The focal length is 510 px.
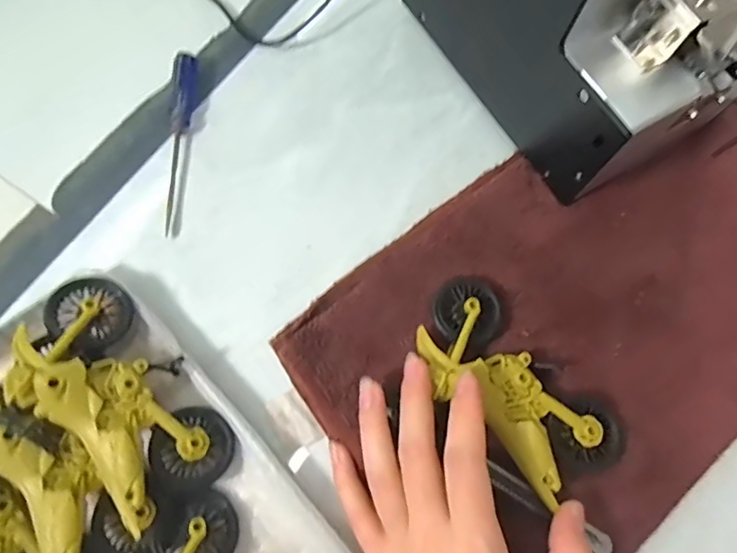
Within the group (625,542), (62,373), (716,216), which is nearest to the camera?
(62,373)

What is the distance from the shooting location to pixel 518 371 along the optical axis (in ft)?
0.85

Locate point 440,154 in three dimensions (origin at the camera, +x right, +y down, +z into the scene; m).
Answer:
(0.045, -0.077, 0.320)

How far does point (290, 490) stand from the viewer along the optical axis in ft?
0.81

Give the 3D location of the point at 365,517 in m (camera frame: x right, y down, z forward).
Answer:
(-0.001, 0.113, 0.239)

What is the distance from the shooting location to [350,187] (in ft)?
1.03

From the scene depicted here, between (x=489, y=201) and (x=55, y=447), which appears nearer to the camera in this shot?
(x=55, y=447)

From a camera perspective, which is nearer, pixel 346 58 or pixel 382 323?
pixel 382 323

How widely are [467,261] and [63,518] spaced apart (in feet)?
0.75

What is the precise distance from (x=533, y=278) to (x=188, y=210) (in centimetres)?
20.5

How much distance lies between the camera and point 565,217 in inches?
11.72

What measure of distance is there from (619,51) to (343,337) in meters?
0.20

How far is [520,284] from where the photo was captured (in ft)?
0.94

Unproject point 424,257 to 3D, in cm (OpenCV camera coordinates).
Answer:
(3.1, -1.0, 28.2)

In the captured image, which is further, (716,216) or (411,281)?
(716,216)

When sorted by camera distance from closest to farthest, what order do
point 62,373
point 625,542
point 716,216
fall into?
1. point 62,373
2. point 625,542
3. point 716,216

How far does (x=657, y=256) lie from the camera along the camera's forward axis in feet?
0.98

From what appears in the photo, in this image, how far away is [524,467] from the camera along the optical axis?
24.9cm

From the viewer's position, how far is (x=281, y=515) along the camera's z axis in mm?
246

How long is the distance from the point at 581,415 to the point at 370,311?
0.12 meters

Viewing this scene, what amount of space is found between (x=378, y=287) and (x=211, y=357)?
9.6 cm

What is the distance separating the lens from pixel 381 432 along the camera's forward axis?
239mm

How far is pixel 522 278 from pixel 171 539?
22.3cm
